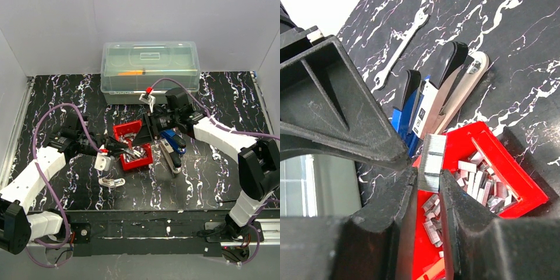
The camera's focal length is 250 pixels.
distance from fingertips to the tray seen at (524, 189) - 146 millimeters
